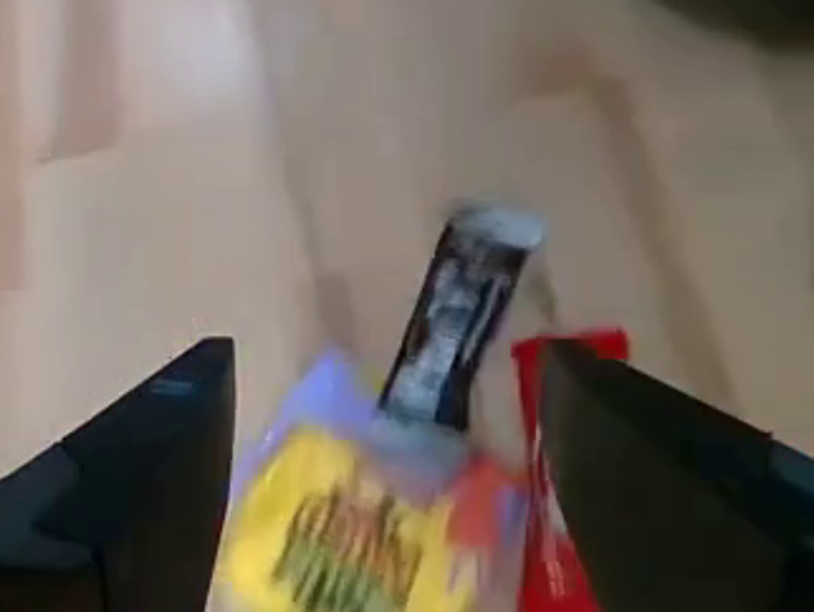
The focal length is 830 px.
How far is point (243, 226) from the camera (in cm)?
28.9
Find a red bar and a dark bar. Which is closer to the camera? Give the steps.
Red bar: at (554, 590), depth ≈ 22.4 cm
Dark bar: at (453, 307), depth ≈ 26.0 cm
Comparison: 22.4 < 26.0
Closer: red bar
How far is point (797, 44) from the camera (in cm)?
28.6
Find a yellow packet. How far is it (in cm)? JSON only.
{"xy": [329, 537], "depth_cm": 24.5}
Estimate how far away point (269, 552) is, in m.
0.247
